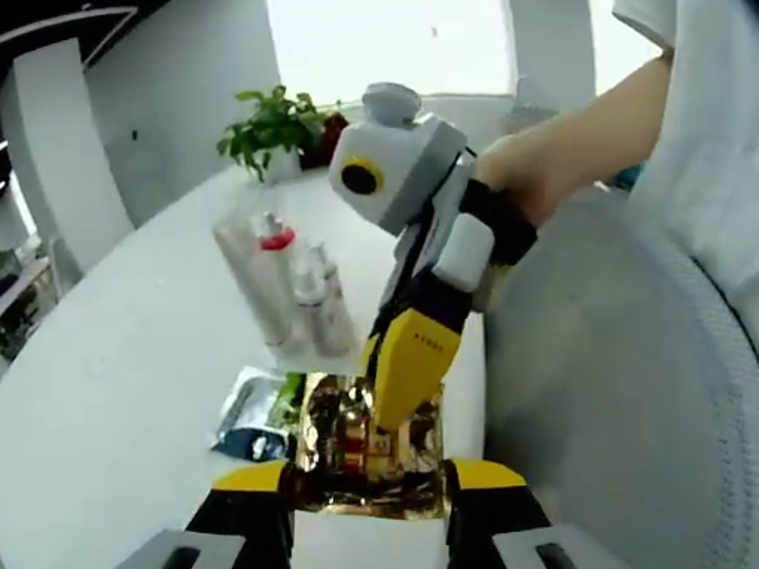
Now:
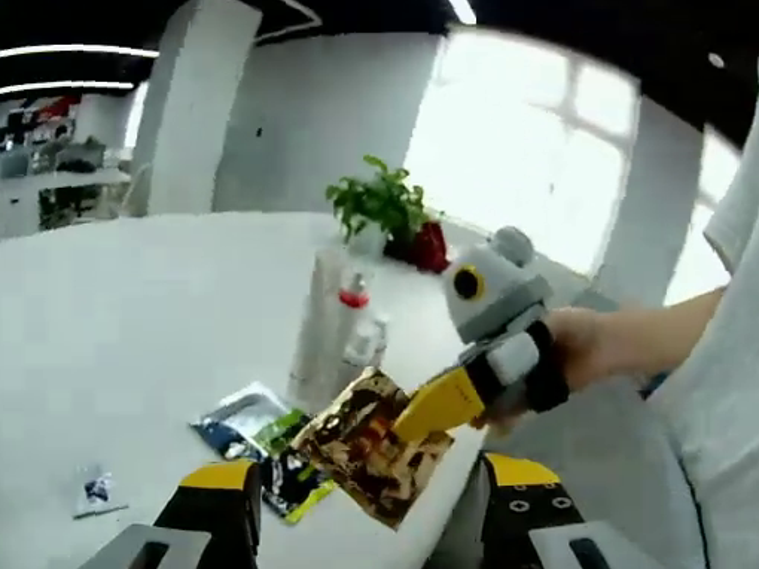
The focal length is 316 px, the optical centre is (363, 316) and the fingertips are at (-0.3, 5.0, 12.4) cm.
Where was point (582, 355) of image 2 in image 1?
[534, 189]
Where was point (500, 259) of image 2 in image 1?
[383, 131]
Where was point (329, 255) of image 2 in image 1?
[230, 223]
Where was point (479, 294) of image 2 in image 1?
[381, 182]
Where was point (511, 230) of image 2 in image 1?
[382, 88]
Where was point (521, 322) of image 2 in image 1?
[449, 194]
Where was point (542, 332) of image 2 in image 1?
[480, 194]
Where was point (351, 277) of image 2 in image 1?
[265, 222]
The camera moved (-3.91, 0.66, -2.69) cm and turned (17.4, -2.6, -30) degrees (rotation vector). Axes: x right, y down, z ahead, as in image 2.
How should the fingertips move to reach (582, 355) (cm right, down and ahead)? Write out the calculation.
Same point in image 1: (534, 189)
Lens distortion: too large to triangulate
Depth by eye ≈ 20.1 cm
Right of the camera ≈ 17.0 cm
Down from the camera ≈ 3.0 cm
From the fingertips = (right, down, depth) − fingertips = (17.0, 3.0, 20.1) − (-0.3, 5.0, 12.4) = (17.3, -2.0, 7.7) cm
Between the fingers? no
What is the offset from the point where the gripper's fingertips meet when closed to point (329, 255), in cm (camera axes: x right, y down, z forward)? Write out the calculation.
Same point in image 1: (230, 223)
Lens distortion: too large to triangulate
Depth by eye ≈ 31.0 cm
Right of the camera = (x − centre x) × depth / focal length = (329 − 363) × 31.0 / 316 = -3.3 cm
Down from the camera = (y − centre y) × depth / focal length = (255 − 316) × 31.0 / 316 = -6.0 cm
From the fingertips = (right, down, depth) − fingertips = (-3.3, -6.0, 31.0) − (-0.3, 5.0, 12.4) = (-3.0, -11.0, 18.6) cm
Between the fingers? no
